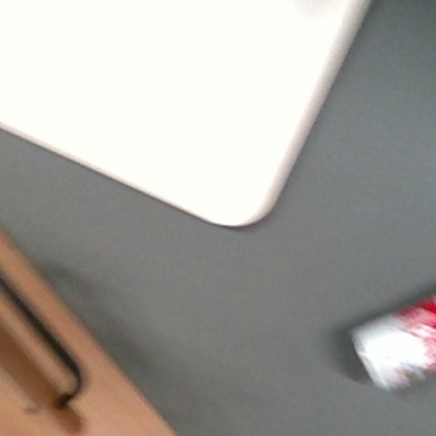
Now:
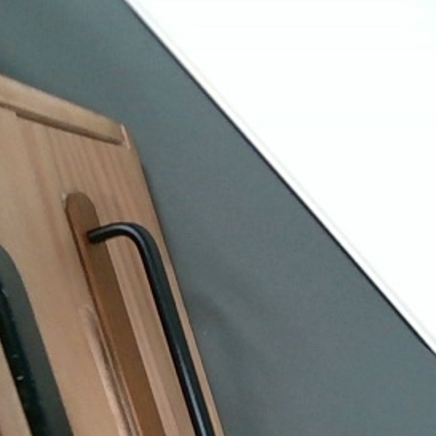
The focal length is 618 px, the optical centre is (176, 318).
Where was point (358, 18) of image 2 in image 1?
[56, 18]
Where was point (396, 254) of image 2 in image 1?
[159, 167]
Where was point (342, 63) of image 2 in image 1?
[60, 53]
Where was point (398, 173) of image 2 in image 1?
[132, 110]
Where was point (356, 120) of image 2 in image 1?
[88, 87]
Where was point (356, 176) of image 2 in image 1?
[107, 125]
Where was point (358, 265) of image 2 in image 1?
[139, 187]
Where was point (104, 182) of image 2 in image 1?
out of view
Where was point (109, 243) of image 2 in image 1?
out of view
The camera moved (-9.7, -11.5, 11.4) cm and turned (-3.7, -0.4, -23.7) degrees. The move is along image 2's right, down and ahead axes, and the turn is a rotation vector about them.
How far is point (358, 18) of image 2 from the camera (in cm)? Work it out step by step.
Same point in image 1: (56, 18)
Lens distortion: small
With the camera's turn undone = (56, 18) rotated by (3.7, 0.4, 23.7) degrees = (200, -55)
Disparity in x = 200 - 358 = -158 px
Pixels from centre = 200 - 176 = 24 px
Depth = (focal length * move right - pixels from centre * move ahead) / disparity = (618 * (-9.7) - 24 * 11.4) / (-158) = (-5994.6 - 273.6) / (-158) = -6268.2 / (-158) = 39.7 cm
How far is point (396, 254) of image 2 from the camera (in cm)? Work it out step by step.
Same point in image 1: (159, 167)
Lens distortion: small
With the camera's turn undone = (159, 167) rotated by (3.7, 0.4, 23.7) degrees = (234, 132)
Disparity in x = 234 - 396 = -162 px
Pixels from centre = 234 - 176 = 58 px
Depth = (focal length * move right - pixels from centre * move ahead) / disparity = (618 * (-9.7) - 58 * 11.4) / (-162) = (-5994.6 - 661.2) / (-162) = -6655.8 / (-162) = 41.1 cm
